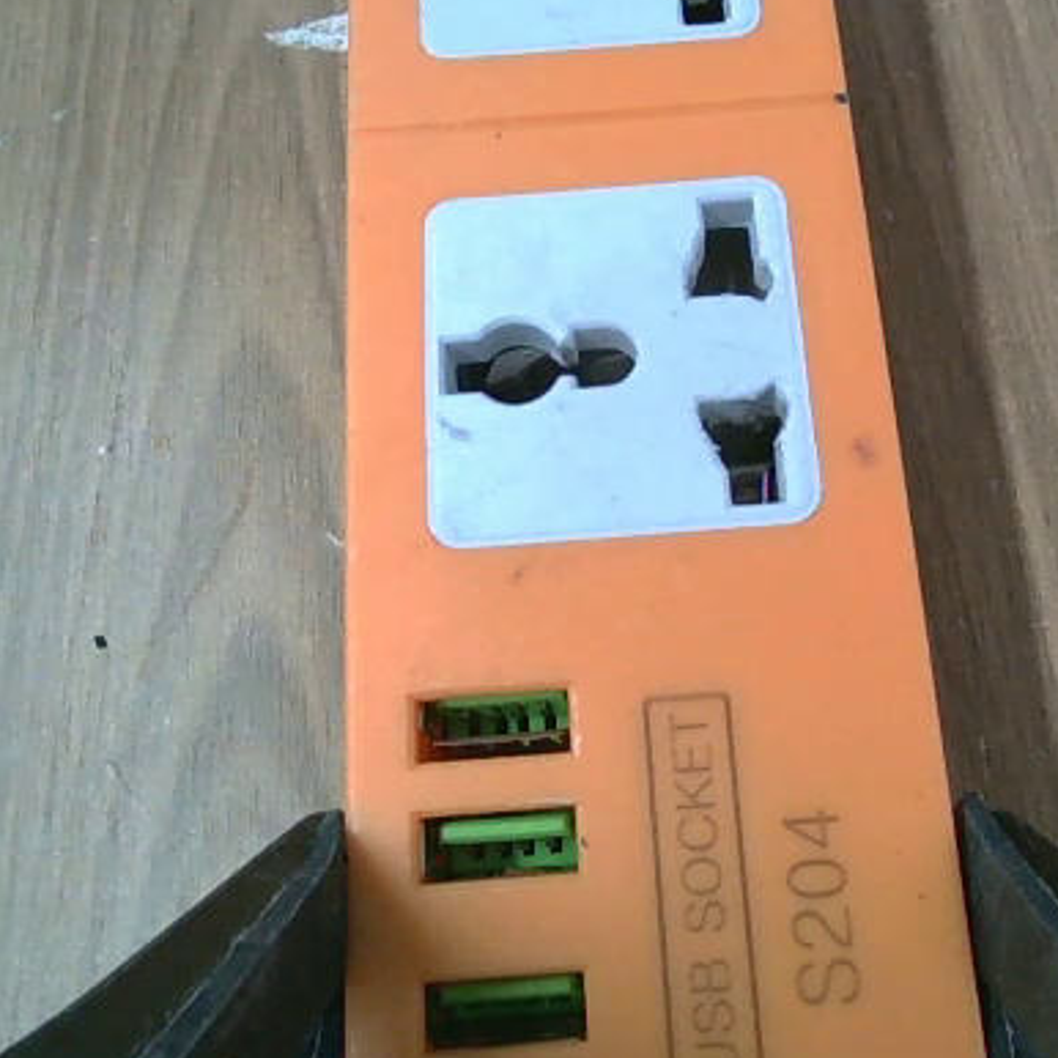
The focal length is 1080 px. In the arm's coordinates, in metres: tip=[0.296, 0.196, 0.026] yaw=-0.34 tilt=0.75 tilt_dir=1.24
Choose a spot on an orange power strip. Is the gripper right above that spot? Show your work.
Orange power strip: pixel (659, 927)
Where the gripper would land: (664, 877)
Offset right in the picture ≈ 0.000 m
Offset up in the picture ≈ -0.003 m
Picture right, in the arm's axes = (cos(yaw), sin(yaw)) = (cos(-0.34), sin(-0.34)) = (0.943, -0.333)
Picture up, in the arm's axes = (-sin(yaw), cos(yaw)) = (0.333, 0.943)
Move = offset right · picture right + offset up · picture up = 0.000 · (0.943, -0.333) + (-0.003) · (0.333, 0.943) = (-0.001, -0.003) m
Goal = tip + move = (0.296, 0.196) + (-0.001, -0.003) = (0.295, 0.193) m
Distance to move = √((-0.001)² + (-0.003)²) = 0.003 m
Lined up (within 0.02 m)? 0.003 < 0.02, so yes
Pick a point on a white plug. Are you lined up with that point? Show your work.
White plug: pixel (615, 365)
Where the gripper would land: (664, 877)
Offset right in the picture ≈ -0.004 m
Offset up in the picture ≈ 0.045 m
Picture right, in the arm's axes = (cos(yaw), sin(yaw)) = (cos(-0.34), sin(-0.34)) = (0.943, -0.333)
Picture up, in the arm's axes = (-sin(yaw), cos(yaw)) = (0.333, 0.943)
Move = offset right · picture right + offset up · picture up = -0.004 · (0.943, -0.333) + 0.045 · (0.333, 0.943) = (0.011, 0.044) m
Goal = tip + move = (0.296, 0.196) + (0.011, 0.044) = (0.307, 0.240) m
Distance to move = √(0.011² + 0.044²) = 0.045 m
Lined up (within 0.02 m)? 0.045 ≥ 0.02, so no
